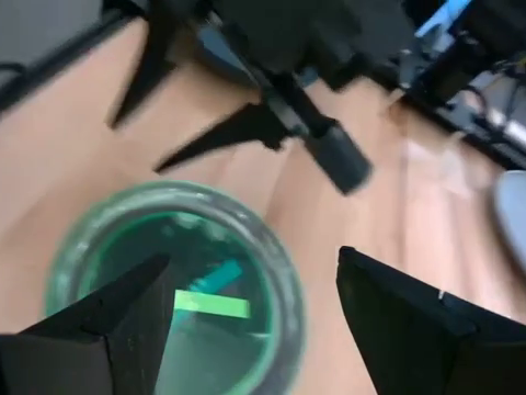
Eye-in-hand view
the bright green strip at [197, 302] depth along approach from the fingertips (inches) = 3.3
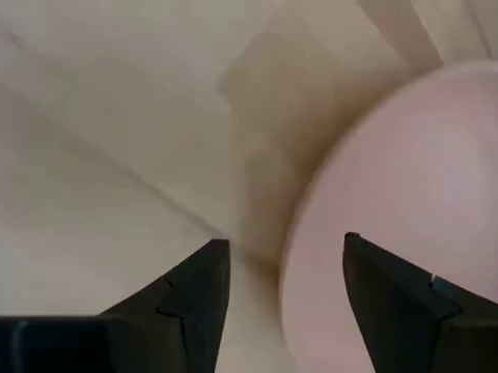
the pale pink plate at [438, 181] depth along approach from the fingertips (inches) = 3.3
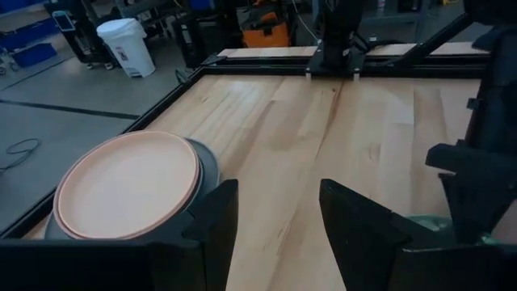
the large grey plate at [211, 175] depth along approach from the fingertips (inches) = 11.1
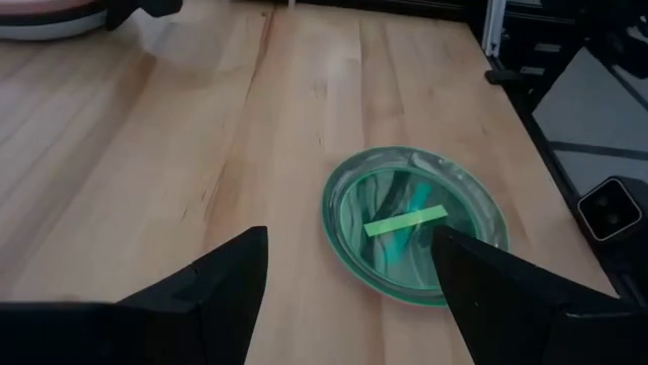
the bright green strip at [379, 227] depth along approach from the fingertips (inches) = 6.4
